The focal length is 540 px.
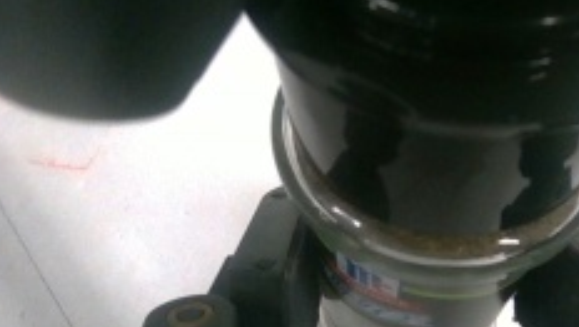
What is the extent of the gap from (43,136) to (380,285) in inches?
5.71

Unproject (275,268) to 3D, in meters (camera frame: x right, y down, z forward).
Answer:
(-0.001, 0.013, 0.066)

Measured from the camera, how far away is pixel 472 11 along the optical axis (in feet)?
0.109

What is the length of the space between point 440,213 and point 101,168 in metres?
0.138

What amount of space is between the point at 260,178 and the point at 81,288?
0.054 metres

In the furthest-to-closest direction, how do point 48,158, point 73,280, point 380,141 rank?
point 48,158 → point 73,280 → point 380,141

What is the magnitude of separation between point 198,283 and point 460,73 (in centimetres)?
11.8

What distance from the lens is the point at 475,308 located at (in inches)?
2.46

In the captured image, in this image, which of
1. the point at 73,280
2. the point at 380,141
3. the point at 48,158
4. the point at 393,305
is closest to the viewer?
the point at 380,141

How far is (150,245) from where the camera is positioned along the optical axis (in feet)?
0.492

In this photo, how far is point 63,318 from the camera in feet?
0.465

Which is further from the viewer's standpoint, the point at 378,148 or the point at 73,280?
the point at 73,280

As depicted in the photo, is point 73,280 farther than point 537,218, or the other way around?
point 73,280

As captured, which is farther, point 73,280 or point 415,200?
point 73,280

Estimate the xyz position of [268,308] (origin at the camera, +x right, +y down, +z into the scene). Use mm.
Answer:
(-2, 17, 64)

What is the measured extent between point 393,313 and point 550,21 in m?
0.042

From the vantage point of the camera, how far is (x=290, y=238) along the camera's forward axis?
75 millimetres

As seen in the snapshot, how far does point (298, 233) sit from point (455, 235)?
3.3 cm

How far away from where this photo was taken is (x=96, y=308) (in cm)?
14.2

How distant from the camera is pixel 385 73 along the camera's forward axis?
3.6 centimetres

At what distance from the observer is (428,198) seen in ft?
0.144

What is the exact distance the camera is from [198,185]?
15.9 cm

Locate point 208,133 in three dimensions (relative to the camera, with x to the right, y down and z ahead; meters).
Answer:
(-0.023, -0.009, 0.169)
